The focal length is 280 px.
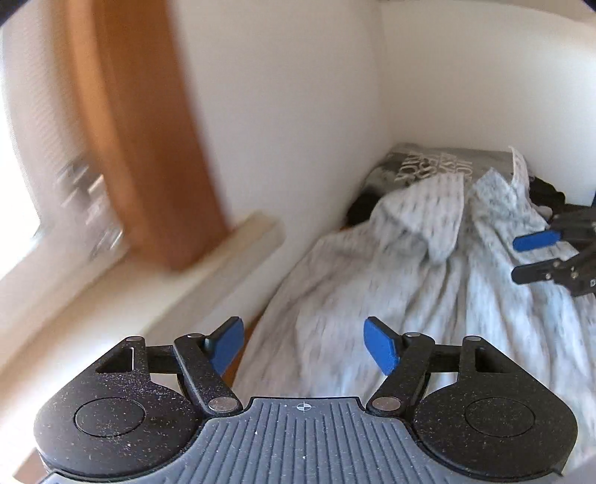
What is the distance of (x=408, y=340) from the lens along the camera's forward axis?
3.52 inches

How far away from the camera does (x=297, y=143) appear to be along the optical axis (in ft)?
1.174

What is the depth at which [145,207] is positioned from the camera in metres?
0.183

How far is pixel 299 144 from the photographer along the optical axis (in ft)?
1.189

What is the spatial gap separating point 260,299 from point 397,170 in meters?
0.359

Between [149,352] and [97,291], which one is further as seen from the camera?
[97,291]

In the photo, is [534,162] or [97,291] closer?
[97,291]

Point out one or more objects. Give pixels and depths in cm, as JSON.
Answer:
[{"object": "wall", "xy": [298, 112], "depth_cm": 34.8}, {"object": "pale patterned garment", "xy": [391, 298], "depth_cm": 31.2}]

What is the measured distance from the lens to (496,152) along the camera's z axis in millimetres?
498

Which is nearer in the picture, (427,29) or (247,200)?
(247,200)

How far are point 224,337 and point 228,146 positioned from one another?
0.227 metres

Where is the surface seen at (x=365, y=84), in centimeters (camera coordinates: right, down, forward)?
(12.5, -34.7, 48.7)

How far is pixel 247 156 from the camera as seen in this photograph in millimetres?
292

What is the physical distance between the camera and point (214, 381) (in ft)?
0.222

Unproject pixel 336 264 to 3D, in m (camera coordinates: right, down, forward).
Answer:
(0.044, 0.016, 0.383)

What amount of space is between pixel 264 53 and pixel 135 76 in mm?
191

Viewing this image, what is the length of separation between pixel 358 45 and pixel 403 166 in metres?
0.273

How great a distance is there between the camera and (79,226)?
7.04 inches
